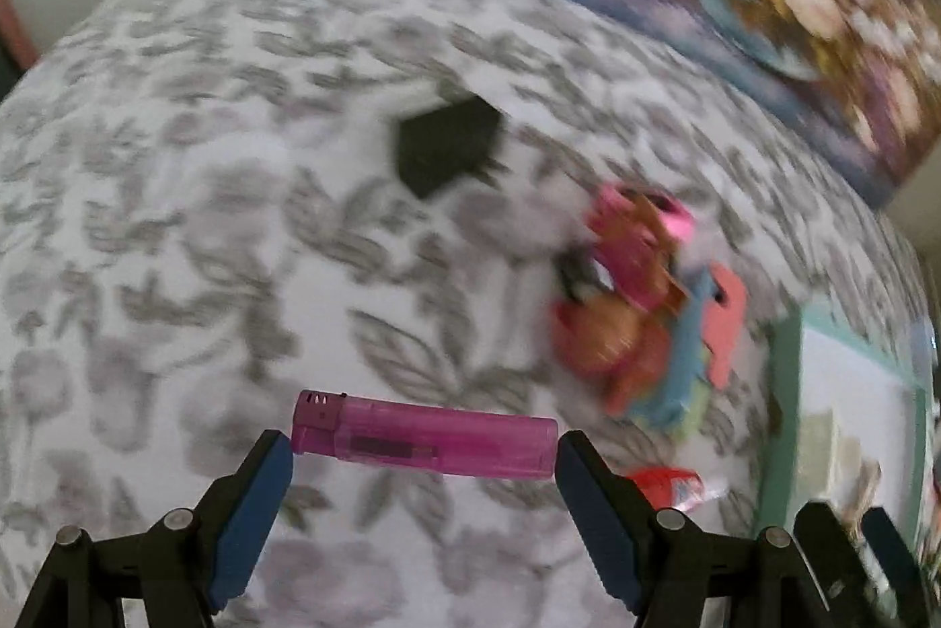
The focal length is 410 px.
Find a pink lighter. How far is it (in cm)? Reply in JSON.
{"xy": [337, 425], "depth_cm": 11.3}
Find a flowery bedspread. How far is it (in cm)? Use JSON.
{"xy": [180, 230], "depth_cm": 19.9}
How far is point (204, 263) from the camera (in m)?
0.194
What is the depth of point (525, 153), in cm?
22.3
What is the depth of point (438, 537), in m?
0.161
